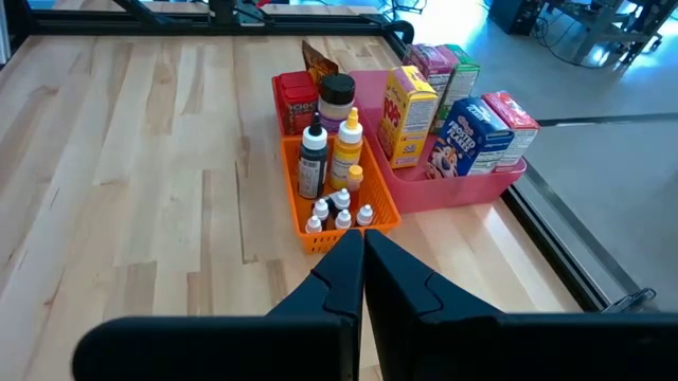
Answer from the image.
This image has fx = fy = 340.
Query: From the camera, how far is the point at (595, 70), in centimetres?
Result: 285.6 cm
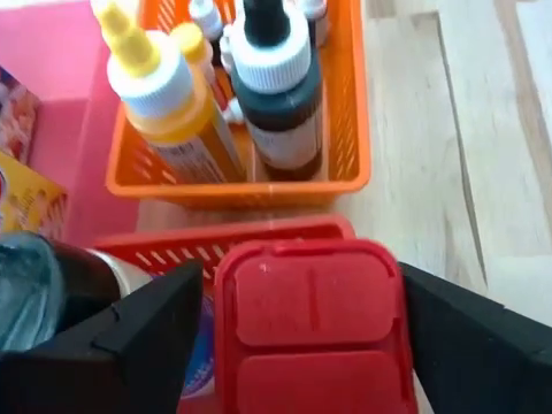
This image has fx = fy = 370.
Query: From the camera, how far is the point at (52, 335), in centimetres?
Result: 7.8 cm
